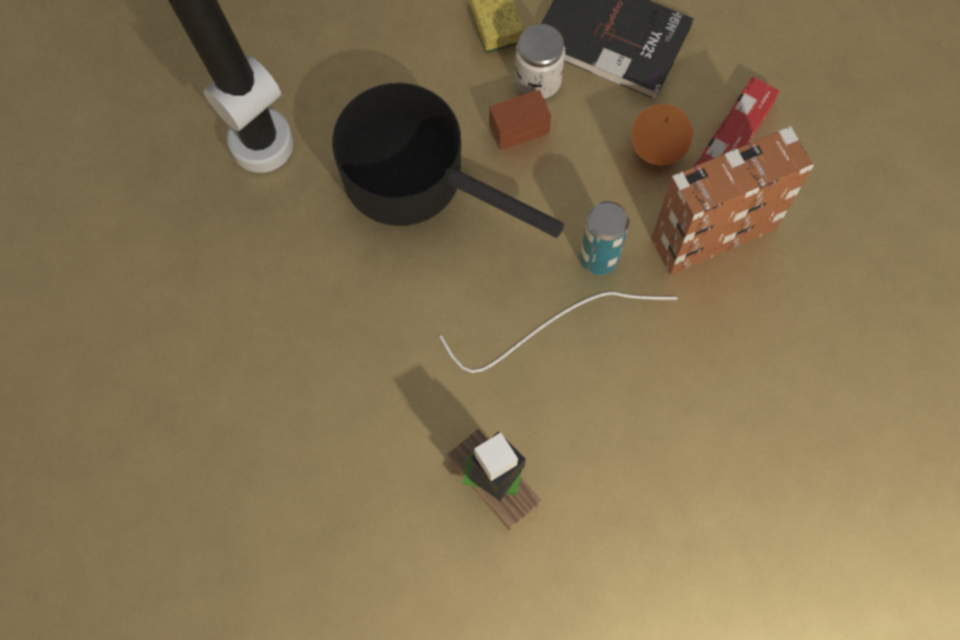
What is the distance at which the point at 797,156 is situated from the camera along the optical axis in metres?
1.499

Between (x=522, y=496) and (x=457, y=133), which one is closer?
(x=522, y=496)

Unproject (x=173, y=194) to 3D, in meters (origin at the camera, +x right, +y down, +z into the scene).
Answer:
(-0.422, -0.173, 1.708)

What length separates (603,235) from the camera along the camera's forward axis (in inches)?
60.74

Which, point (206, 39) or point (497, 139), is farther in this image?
point (497, 139)

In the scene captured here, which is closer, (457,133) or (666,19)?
(457,133)

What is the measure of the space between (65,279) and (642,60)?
850 millimetres

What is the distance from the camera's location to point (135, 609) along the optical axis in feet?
5.030

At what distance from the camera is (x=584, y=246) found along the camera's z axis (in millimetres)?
1613

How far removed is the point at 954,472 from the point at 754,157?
485 mm

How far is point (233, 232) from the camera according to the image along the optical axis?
5.546 feet

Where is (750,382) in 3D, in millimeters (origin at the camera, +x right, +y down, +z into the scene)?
(354, 82, 1621)

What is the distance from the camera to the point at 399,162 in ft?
5.636

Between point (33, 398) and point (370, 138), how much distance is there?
0.569m

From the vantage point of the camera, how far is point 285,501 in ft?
5.166

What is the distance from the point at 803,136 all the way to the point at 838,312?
261 mm

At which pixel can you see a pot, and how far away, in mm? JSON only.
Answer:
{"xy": [411, 159], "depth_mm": 1719}

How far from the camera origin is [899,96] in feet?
5.746
